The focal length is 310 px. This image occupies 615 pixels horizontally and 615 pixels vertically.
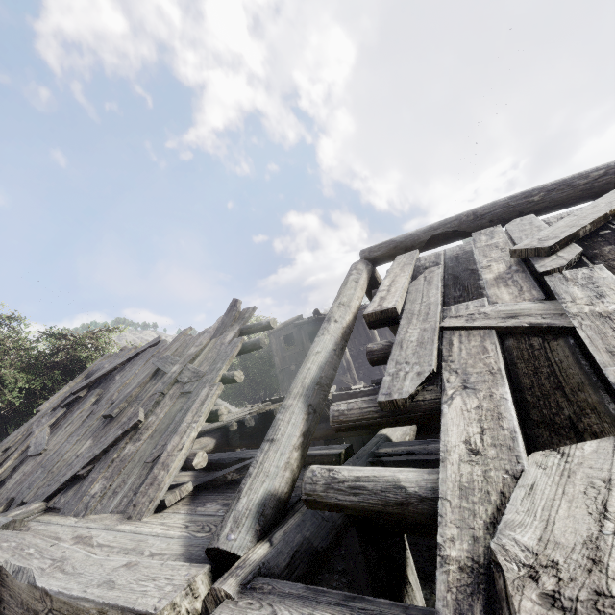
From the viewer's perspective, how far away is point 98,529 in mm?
3465

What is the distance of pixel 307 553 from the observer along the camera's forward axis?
7.07ft

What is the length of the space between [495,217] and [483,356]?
12.3ft

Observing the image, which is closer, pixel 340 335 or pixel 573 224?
pixel 573 224

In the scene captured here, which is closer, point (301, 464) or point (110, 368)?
point (301, 464)

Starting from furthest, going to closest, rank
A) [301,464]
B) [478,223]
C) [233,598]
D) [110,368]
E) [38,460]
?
[110,368] → [38,460] → [478,223] → [301,464] → [233,598]

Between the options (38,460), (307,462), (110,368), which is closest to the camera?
(307,462)

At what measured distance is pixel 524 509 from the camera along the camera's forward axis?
3.66 ft

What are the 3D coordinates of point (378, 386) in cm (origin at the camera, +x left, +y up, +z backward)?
(-239, -268, -1041)

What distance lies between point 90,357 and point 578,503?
17.6 metres

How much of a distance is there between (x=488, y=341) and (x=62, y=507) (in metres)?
5.98

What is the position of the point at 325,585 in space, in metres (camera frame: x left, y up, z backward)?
(-0.53, -8.22, -9.09)

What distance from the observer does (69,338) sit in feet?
42.7

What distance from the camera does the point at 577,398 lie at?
5.14ft

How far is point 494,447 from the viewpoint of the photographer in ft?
4.85

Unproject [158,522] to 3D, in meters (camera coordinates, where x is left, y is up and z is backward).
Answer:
(1.61, -2.31, -3.31)

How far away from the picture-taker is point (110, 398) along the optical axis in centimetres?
690

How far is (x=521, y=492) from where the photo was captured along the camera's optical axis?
120cm

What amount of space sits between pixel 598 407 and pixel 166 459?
175 inches

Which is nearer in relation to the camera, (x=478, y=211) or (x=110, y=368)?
(x=478, y=211)

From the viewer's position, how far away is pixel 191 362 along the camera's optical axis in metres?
6.38

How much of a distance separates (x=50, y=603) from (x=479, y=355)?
366 centimetres

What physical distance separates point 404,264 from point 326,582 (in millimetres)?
9975
